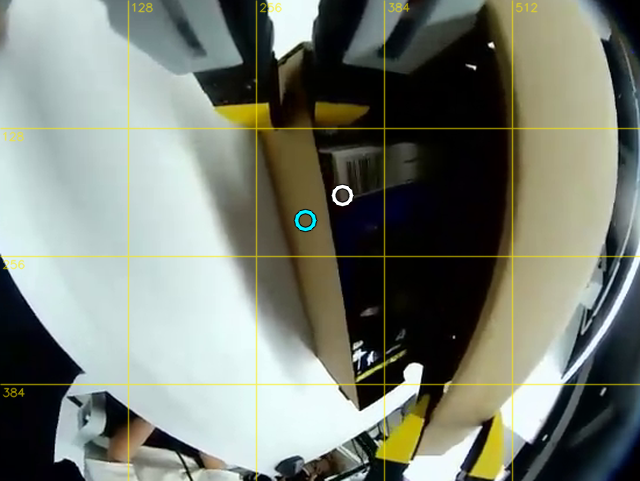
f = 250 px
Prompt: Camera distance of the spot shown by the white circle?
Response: 136 millimeters

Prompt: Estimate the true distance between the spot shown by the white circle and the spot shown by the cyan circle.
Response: 26 millimeters

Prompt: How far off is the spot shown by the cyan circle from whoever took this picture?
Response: 142 millimeters

